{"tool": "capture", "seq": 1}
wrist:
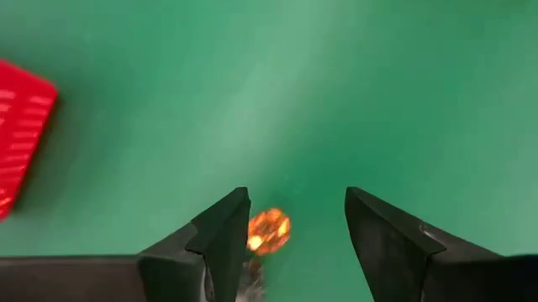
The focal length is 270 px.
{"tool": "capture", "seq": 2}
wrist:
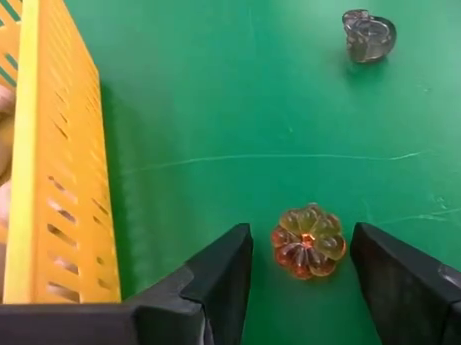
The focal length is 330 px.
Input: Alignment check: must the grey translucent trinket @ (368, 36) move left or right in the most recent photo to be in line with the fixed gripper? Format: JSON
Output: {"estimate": "left"}
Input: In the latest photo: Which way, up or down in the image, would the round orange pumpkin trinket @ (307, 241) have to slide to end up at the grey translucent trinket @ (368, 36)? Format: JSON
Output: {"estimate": "up"}
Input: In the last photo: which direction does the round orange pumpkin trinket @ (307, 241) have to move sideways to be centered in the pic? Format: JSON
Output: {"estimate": "left"}
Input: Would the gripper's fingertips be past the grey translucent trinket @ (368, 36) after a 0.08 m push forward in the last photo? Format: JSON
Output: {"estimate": true}
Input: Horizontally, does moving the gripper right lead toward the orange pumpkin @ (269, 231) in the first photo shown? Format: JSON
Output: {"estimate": false}
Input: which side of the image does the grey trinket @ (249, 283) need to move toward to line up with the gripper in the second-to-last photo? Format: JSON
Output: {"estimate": "right"}
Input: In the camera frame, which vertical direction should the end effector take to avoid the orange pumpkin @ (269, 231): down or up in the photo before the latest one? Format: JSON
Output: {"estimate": "up"}
